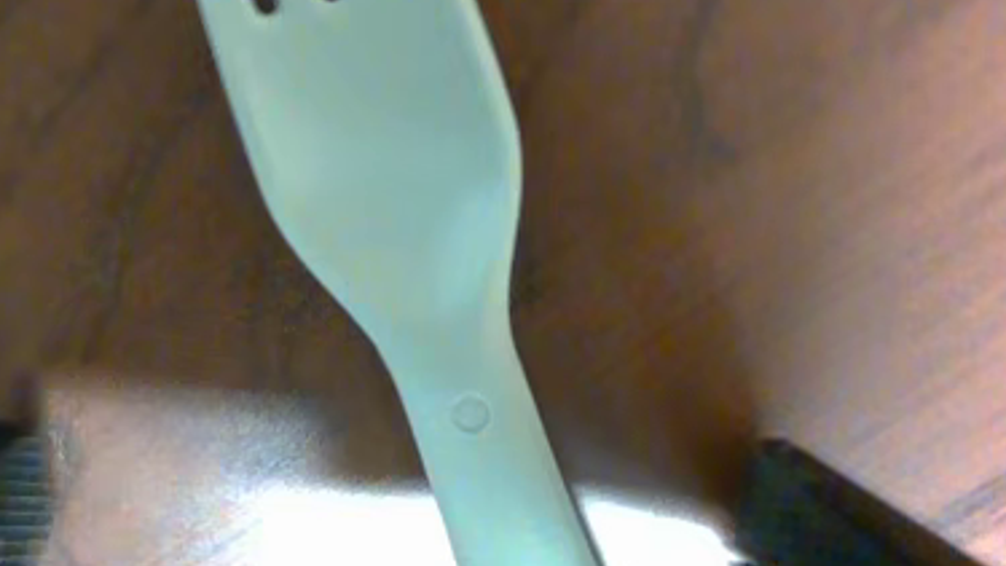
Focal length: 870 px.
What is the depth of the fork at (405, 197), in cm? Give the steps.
True size: about 2.5 cm
Endpoints: (287, 239), (518, 159)
Size in the image = sqrt((518 - 287)^2 + (239 - 159)^2) = 244 px
Depth = focal length * true size / size in the image = 870 * 2.5 / 244 = 8.9 cm
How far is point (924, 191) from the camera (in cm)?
9.1
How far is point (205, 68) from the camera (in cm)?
8.9
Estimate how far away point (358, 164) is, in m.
0.087
